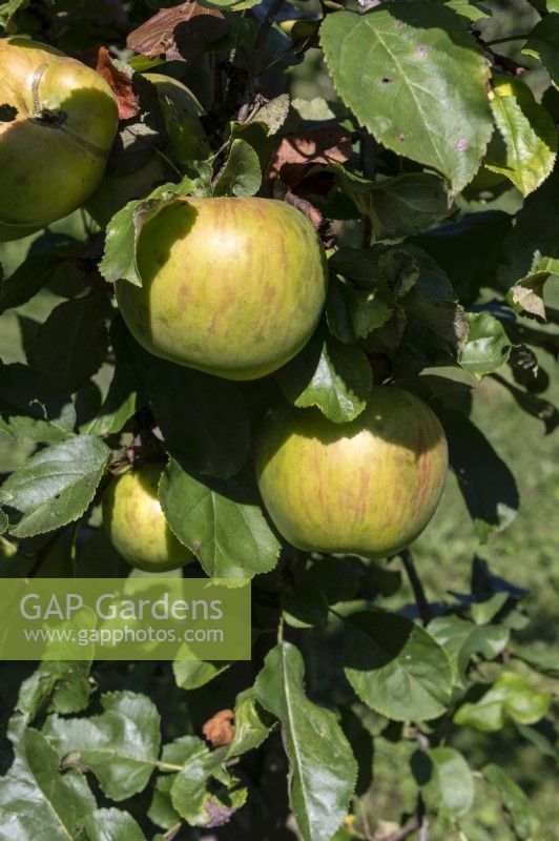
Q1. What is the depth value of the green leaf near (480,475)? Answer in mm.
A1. 733

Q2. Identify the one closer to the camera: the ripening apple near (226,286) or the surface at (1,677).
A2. ripening apple near (226,286)

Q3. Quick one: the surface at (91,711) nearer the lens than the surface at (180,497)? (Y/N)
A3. N

